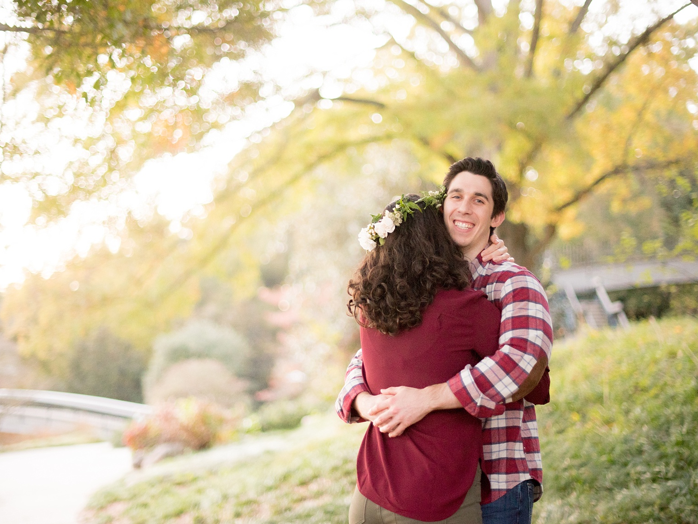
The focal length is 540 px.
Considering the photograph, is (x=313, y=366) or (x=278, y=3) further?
(x=313, y=366)

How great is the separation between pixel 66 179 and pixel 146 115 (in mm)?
843

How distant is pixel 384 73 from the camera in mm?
6879

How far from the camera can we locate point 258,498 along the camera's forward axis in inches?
194

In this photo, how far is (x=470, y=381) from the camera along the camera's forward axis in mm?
1583

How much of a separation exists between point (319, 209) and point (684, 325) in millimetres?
7431

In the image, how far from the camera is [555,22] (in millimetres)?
6287

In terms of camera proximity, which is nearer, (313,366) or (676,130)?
(676,130)

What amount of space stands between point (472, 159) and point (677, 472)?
9.30 ft

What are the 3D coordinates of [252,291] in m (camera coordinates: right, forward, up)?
(-1.26, 7.07, -0.39)

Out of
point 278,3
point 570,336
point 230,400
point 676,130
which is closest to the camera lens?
point 278,3

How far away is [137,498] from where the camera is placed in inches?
217

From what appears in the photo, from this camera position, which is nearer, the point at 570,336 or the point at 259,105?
the point at 259,105

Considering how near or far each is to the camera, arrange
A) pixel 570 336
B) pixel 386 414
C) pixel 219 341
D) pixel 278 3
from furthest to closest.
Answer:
pixel 219 341, pixel 570 336, pixel 278 3, pixel 386 414

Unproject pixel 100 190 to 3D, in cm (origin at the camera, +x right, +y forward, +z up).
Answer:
(-211, 460, 60)

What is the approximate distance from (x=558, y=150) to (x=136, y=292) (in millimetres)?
4408

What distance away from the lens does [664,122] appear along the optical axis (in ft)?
23.7

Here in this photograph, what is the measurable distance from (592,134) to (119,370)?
1345 centimetres

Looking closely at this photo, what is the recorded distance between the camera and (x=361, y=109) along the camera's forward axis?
21.1ft

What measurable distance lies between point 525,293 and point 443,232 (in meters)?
0.36

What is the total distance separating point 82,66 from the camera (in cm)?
301

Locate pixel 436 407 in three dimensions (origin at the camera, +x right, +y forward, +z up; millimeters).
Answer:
(261, 1603, -432)

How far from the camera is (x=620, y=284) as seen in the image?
9.60 metres
